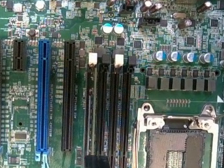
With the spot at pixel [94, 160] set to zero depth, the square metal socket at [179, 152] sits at 0.080 m.
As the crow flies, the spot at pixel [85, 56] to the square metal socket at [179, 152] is 0.117 m.
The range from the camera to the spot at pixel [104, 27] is 0.200 m.
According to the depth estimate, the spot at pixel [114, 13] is 0.209 m from the camera.
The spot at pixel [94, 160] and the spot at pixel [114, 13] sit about 0.125 m from each other.
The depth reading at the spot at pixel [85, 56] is 0.205 m.
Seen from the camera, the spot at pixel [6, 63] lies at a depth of 0.193 m.
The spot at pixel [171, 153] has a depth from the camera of 0.220 m.
